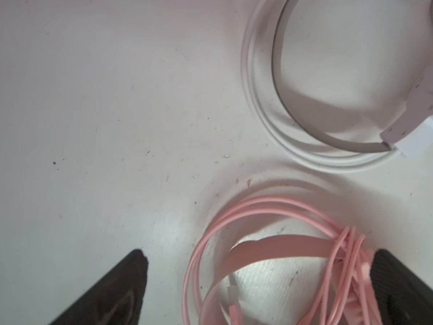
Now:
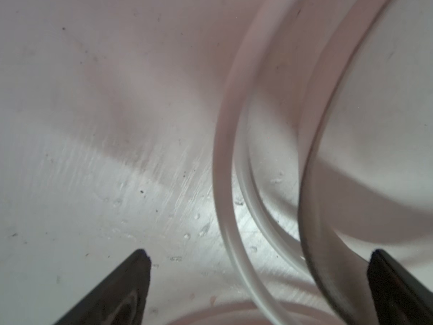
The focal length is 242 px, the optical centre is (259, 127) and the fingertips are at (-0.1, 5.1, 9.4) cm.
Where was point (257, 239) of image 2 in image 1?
[268, 138]
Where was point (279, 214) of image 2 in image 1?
[277, 123]
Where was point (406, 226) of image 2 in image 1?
[344, 119]
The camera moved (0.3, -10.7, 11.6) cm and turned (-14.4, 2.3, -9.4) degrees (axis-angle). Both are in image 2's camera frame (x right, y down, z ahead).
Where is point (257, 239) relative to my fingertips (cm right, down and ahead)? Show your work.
Same point in image 1: (268, 138)
Lens distortion: small
Without the rotation = (268, 138) rotated by (14.4, -2.3, 9.4) degrees = (261, 77)
Disparity in y = 77 - 239 = -162 px
Pixels from centre = 77 - 127 = -50 px
Depth = (focal length * move down - pixels from centre * move ahead) / disparity = (242 * (-10.7) - (-50) * 11.6) / (-162) = (-2589.4 - (-580)) / (-162) = -2009.4 / (-162) = 12.4 cm
Right of the camera ≈ -0.1 cm
Down from the camera ≈ 5.4 cm
Offset = (right, down, depth) - fingertips = (-0.1, 5.4, 12.4) - (-0.1, 5.1, 9.4) = (0.0, 0.3, 3.0) cm
Would closing now pinch that exact spot? no
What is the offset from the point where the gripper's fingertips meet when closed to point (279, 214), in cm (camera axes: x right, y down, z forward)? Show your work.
Same point in image 1: (277, 123)
Lens distortion: small
Without the rotation = (277, 123) rotated by (14.4, -2.3, 9.4) degrees = (273, 63)
Disparity in y = 63 - 214 = -151 px
Pixels from centre = 63 - 127 = -64 px
Depth = (focal length * move down - pixels from centre * move ahead) / disparity = (242 * (-10.7) - (-64) * 11.6) / (-151) = (-2589.4 - (-742.4)) / (-151) = -1847 / (-151) = 12.2 cm
Right of the camera ≈ 1.0 cm
Down from the camera ≈ 4.1 cm
Offset = (right, down, depth) - fingertips = (1.0, 4.1, 12.2) - (-0.1, 5.1, 9.4) = (1.1, -1.0, 2.8) cm
Would closing now pinch that exact spot? no
